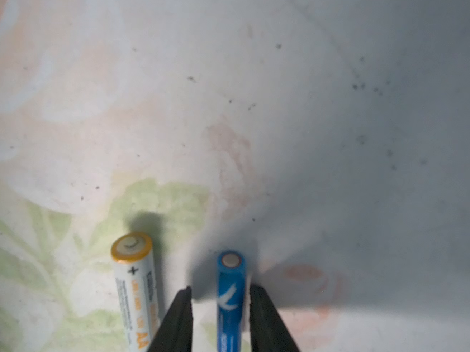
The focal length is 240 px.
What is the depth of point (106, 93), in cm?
7.6
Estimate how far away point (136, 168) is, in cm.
8.4
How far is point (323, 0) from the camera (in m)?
0.060
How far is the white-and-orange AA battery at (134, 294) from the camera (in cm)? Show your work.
Real span ≈ 1.4 cm
Edge pixels: (118, 296), (156, 292)
Span in the image = sqrt((156 - 118)^2 + (296 - 292)^2) = 38 px
Depth = focal length * real span / span in the image = 240 * 1.4 / 38 = 8.8 cm
